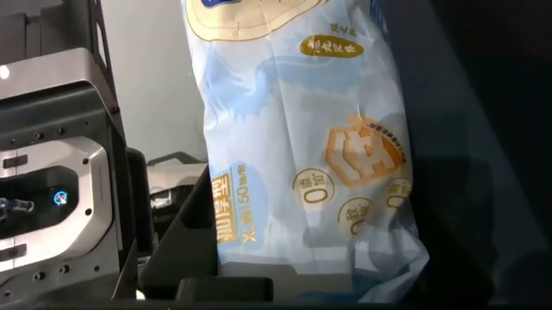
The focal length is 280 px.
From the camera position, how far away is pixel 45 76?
1.156ft

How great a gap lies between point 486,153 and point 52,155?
0.42 m

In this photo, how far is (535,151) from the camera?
0.17 m

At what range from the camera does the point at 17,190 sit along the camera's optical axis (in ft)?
1.09

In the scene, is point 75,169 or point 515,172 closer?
point 515,172

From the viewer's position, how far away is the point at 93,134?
1.162 feet

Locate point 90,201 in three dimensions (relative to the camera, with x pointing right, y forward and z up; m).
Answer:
(-0.204, 0.314, -0.050)

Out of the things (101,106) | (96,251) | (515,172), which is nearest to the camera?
(515,172)

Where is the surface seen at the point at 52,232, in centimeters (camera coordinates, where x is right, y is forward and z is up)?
(-24.1, 30.6, -8.3)

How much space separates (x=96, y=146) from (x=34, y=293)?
0.17 m

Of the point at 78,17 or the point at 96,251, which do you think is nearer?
the point at 96,251

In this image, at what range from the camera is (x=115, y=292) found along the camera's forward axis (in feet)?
0.97

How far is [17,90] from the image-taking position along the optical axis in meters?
0.35

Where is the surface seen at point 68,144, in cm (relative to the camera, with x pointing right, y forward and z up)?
(-24.7, 33.8, 1.4)

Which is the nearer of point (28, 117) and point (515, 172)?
point (515, 172)

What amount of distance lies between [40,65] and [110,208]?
8.16 inches

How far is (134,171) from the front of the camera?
43.1 centimetres

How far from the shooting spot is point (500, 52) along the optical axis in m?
0.19

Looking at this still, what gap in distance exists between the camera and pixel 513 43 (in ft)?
0.62

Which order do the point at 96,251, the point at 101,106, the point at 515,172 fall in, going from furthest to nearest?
1. the point at 101,106
2. the point at 96,251
3. the point at 515,172

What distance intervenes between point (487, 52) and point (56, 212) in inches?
17.60

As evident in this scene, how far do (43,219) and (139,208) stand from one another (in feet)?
0.37

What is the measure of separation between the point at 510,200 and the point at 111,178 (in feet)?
1.24
